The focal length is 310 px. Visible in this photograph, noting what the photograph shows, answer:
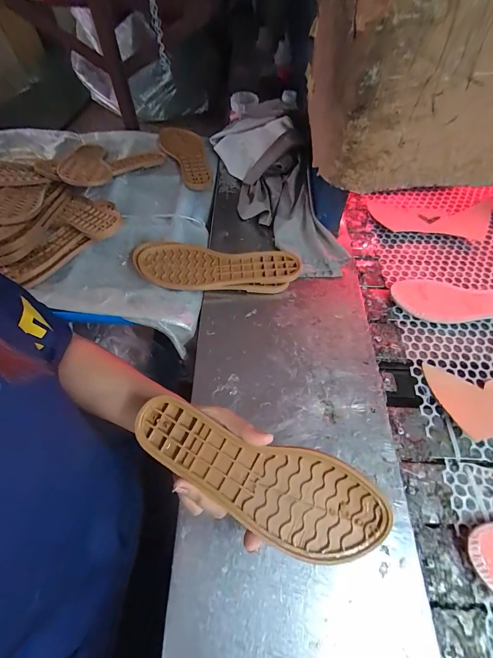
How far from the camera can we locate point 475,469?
0.358 m

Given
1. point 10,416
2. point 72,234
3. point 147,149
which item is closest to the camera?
point 10,416

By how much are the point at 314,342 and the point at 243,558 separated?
25.4cm

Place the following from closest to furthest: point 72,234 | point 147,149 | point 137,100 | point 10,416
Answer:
point 10,416 < point 72,234 < point 147,149 < point 137,100

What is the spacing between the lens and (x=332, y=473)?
0.272 metres

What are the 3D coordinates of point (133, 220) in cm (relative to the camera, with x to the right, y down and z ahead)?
(-20.3, -19.5, 55.2)

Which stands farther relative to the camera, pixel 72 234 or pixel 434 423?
pixel 72 234

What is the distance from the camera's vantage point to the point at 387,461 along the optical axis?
0.341 meters

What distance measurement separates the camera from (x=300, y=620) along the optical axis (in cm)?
27.1

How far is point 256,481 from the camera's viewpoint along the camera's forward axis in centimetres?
27.6

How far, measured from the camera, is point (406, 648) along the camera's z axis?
265 millimetres

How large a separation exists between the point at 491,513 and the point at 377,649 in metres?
0.186

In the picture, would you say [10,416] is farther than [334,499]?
No

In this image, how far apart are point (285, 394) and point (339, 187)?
0.291 metres

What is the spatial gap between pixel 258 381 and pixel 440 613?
0.935 feet

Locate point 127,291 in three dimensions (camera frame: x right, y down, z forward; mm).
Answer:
(-174, -55, 450)

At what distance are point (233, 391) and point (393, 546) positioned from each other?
0.223 meters

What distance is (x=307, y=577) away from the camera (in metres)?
0.286

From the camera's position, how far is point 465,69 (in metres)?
0.307

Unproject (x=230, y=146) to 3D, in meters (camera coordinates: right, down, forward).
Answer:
(-0.033, -0.365, 0.618)

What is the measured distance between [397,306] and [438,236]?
0.188 meters

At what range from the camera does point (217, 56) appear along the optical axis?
0.930 metres

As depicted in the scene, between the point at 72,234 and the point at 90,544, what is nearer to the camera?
the point at 90,544
